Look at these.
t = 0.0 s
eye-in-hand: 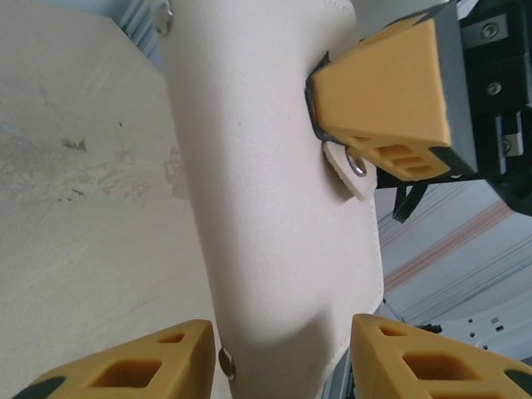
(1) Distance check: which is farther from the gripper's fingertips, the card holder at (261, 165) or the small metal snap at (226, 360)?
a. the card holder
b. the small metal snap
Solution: a.
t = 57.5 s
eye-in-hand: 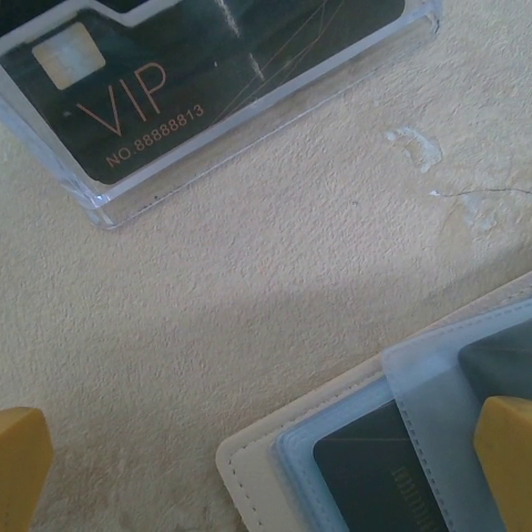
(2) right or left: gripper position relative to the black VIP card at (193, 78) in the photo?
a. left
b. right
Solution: b.
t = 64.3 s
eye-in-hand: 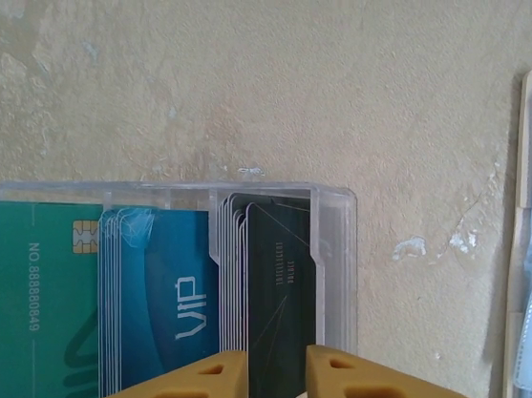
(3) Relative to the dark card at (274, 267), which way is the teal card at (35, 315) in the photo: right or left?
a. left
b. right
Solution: a.
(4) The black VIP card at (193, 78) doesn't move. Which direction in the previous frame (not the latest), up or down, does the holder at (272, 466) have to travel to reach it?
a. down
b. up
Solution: b.
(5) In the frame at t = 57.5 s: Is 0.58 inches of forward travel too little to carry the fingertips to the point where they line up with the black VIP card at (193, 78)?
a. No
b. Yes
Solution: b.
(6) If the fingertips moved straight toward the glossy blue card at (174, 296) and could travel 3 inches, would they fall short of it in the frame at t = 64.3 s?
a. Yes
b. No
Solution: b.
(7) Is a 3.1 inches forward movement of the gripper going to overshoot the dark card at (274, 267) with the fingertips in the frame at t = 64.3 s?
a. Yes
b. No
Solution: a.
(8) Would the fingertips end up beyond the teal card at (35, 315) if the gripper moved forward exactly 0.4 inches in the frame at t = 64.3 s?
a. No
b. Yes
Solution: a.
